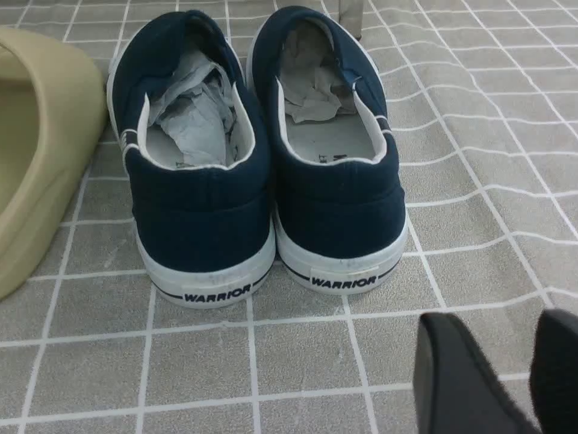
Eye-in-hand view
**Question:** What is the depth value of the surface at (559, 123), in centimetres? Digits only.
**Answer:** 39.3

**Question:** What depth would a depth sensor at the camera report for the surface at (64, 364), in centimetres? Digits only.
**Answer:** 25.1

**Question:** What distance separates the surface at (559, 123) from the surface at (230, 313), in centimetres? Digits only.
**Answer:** 27.6

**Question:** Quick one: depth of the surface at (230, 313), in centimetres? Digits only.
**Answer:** 27.2

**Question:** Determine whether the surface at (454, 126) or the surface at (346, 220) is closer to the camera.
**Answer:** surface at (346, 220)

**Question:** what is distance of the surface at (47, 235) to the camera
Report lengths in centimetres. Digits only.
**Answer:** 30.5

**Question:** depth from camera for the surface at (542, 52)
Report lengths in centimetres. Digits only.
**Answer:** 47.6

